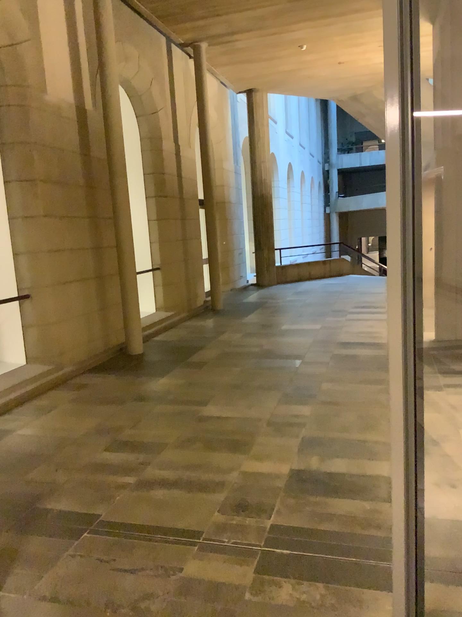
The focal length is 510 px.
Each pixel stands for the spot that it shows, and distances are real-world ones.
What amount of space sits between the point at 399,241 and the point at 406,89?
0.38 meters

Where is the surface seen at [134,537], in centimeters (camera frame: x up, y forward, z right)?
(-117, 254, -47)

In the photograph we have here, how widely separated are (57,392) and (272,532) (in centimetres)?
303

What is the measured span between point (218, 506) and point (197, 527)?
216 mm

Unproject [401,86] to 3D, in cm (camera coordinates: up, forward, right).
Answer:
(54, 128, 43)

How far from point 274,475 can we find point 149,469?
0.80 m

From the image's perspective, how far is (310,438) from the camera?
11.7 feet

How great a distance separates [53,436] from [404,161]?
344 centimetres

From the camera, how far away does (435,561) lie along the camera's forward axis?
2268 mm

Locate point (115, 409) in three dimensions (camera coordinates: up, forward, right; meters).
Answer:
(-0.92, 4.39, -0.98)

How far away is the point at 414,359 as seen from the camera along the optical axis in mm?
1518

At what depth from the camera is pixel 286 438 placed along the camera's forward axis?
3.60 meters

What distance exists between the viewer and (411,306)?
1.48 m

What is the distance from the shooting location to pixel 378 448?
10.9 ft

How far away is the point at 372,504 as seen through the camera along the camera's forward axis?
2713 millimetres

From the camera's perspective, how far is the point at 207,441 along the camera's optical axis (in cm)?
365

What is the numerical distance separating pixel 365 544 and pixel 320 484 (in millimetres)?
574

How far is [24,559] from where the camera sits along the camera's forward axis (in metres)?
2.41
